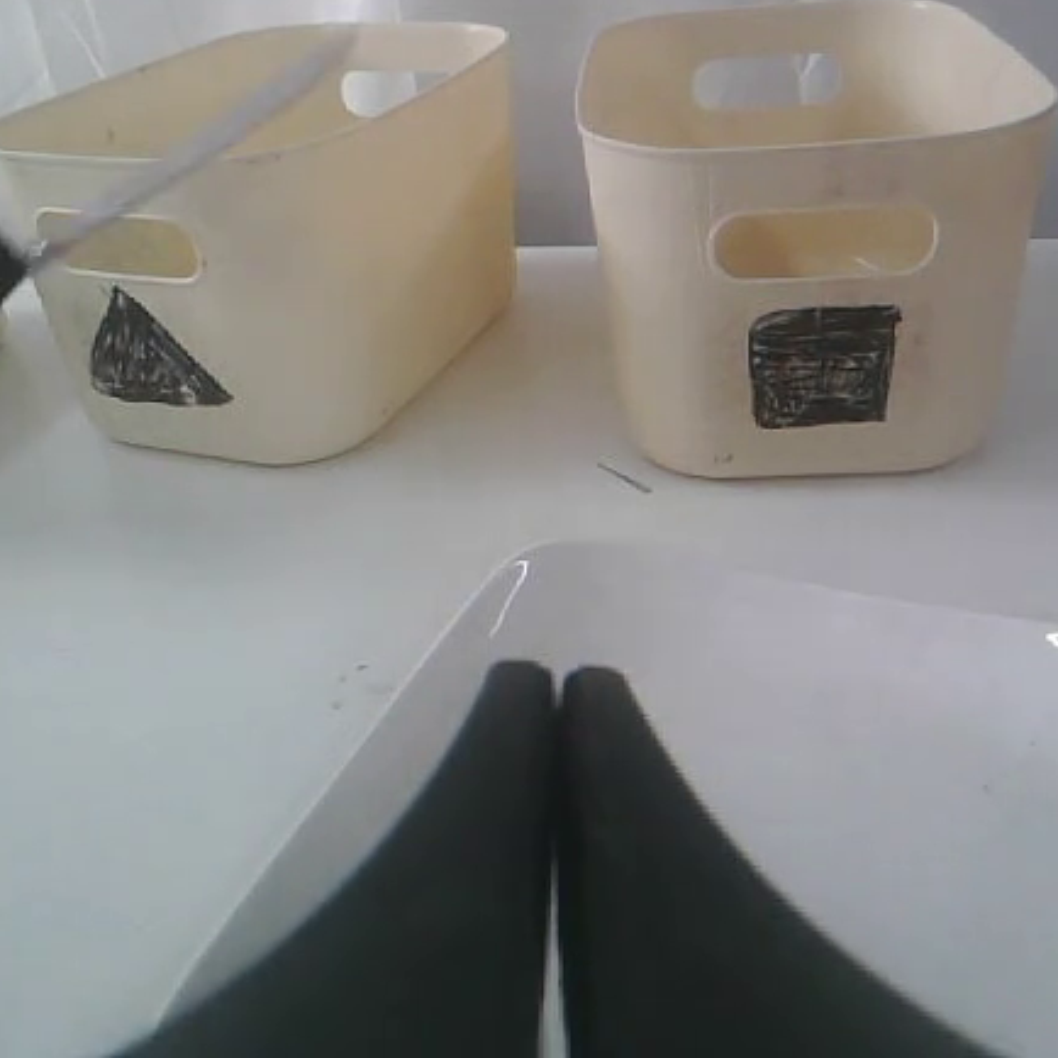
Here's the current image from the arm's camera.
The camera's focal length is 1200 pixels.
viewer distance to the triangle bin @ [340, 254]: 481mm.
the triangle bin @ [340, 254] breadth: 231mm.
